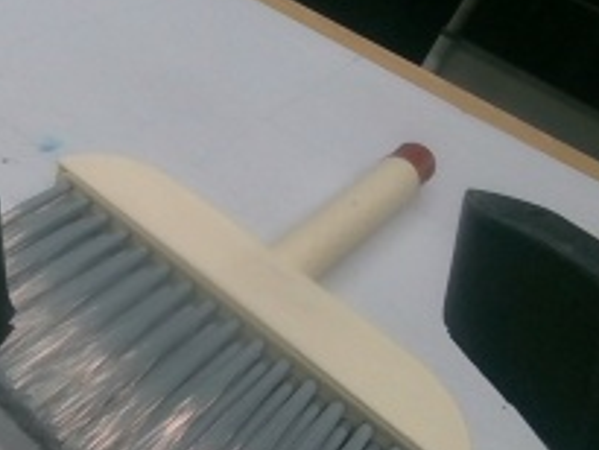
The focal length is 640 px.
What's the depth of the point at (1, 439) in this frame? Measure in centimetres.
15.4 centimetres
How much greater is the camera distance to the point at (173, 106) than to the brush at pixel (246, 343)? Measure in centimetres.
12.1 centimetres
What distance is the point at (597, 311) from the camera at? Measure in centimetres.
8.0 centimetres
